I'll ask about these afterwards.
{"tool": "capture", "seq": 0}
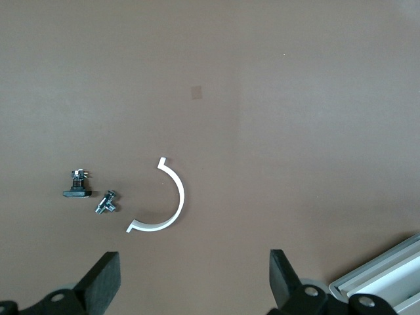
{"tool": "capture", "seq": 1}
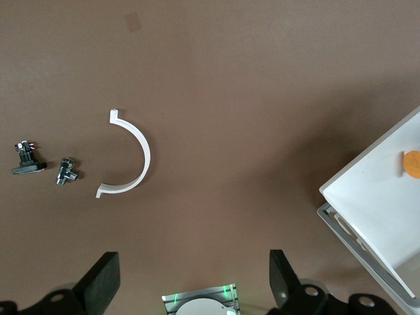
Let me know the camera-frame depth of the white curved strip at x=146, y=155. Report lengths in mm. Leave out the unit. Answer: 528
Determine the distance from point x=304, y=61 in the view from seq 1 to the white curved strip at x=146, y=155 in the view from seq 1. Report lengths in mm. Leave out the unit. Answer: 373
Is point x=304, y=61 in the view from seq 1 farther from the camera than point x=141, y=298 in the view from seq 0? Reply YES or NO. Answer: NO.
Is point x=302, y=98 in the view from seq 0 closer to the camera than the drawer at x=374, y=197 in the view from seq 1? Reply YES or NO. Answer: NO.
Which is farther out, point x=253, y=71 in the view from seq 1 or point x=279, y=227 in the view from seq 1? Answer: point x=279, y=227 in the view from seq 1
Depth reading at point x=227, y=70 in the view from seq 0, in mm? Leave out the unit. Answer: 571
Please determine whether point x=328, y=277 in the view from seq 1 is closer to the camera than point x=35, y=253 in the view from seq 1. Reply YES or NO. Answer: NO.
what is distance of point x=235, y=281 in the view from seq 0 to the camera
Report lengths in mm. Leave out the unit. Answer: 623
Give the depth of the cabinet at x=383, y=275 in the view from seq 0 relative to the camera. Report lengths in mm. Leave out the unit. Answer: 525
